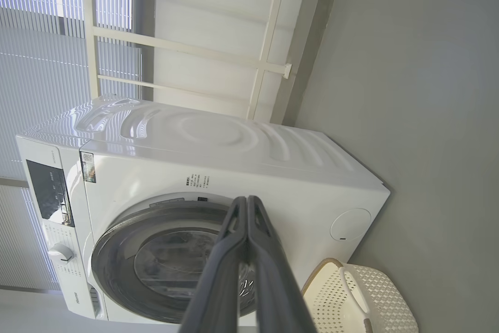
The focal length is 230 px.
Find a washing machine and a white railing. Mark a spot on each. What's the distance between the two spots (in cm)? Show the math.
Washing machine: pixel (142, 165), depth ≈ 40.8 cm
White railing: pixel (259, 64), depth ≈ 103.0 cm
Offset in the image plane ≈ 53.3 cm
Depth offset = 103.0 - 40.8 = 62.2 cm
Straight-line distance = sqrt(offset in the image plane^2 + depth offset^2) = sqrt(53.3^2 + 62.2^2) = 81.9 cm
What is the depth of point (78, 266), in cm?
52.5
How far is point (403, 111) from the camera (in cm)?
50.8
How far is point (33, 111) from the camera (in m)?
1.13
